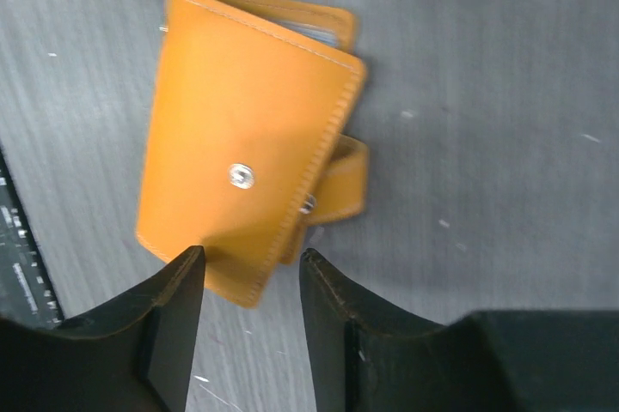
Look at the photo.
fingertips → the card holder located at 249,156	1.6 inches
